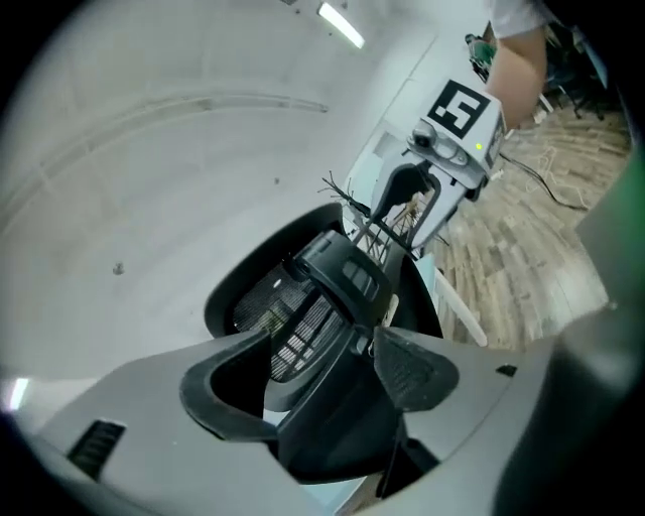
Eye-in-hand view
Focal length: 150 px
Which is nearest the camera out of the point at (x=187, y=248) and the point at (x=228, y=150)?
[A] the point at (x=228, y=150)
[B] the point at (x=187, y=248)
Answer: A
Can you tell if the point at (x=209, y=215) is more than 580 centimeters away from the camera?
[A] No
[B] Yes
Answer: A
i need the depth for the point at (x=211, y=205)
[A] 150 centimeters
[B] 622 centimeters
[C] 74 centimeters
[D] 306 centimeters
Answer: D
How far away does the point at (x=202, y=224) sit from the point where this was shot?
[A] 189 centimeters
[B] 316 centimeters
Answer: B
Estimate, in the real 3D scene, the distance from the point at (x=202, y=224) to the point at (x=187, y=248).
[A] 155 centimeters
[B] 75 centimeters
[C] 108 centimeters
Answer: B
